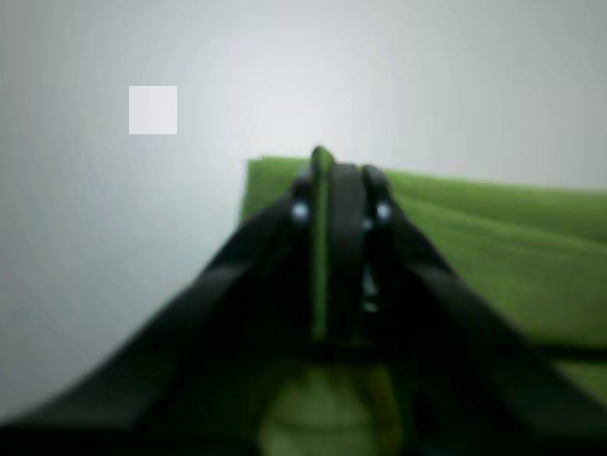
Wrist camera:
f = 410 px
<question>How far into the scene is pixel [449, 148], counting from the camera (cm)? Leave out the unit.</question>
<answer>14.7</answer>
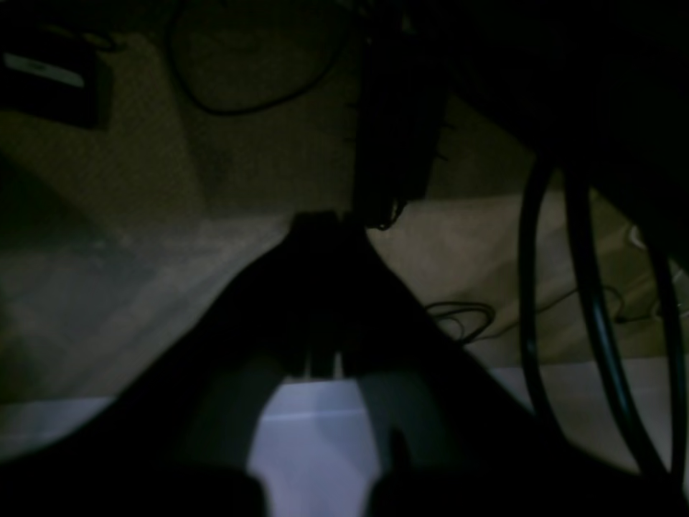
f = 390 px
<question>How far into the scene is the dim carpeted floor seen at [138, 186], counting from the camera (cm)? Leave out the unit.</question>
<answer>65.4</answer>
